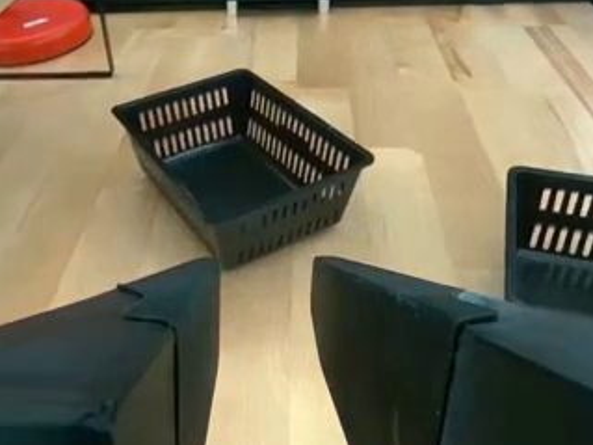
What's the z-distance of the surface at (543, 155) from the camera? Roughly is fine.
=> 53 cm
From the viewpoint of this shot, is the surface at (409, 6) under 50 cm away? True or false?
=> False
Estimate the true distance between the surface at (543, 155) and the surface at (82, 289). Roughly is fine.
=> 38 cm
